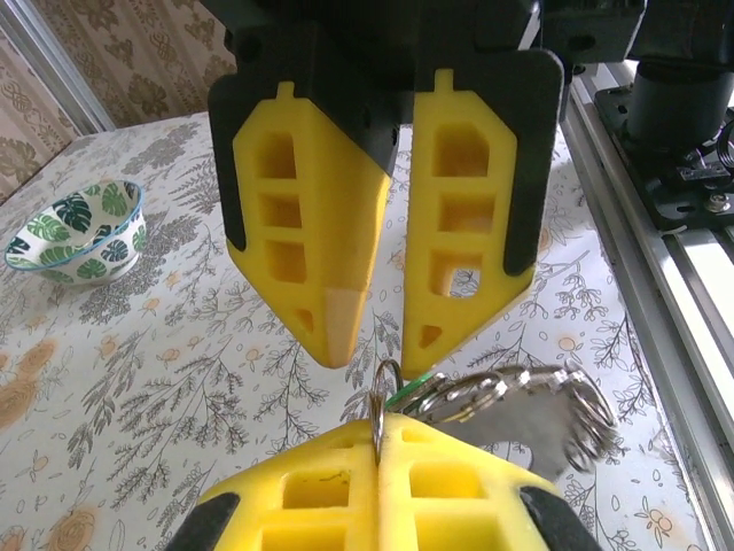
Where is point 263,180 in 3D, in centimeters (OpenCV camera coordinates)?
(-2.4, -2.1, 9.9)

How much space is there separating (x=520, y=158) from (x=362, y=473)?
0.06m

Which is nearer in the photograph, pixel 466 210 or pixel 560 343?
pixel 466 210

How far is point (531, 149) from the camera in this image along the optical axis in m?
0.08

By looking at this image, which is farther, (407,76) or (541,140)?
(407,76)

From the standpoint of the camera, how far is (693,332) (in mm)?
245

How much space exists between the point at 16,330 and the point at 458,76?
18.17 inches

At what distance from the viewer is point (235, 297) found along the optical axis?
35.4cm

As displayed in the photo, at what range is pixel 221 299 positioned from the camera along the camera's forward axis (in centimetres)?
35.6

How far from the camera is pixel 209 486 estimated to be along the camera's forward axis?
24.8cm

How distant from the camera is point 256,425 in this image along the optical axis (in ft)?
0.88

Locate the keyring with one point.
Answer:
(375,396)

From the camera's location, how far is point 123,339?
0.35 m

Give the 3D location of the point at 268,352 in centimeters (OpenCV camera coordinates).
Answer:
(-7.0, 5.2, 30.6)

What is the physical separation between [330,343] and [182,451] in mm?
211

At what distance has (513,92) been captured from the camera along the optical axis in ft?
0.26

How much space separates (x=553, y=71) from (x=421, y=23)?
25 mm

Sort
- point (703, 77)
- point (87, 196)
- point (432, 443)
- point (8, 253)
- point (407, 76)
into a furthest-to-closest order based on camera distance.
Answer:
point (87, 196) → point (8, 253) → point (703, 77) → point (407, 76) → point (432, 443)
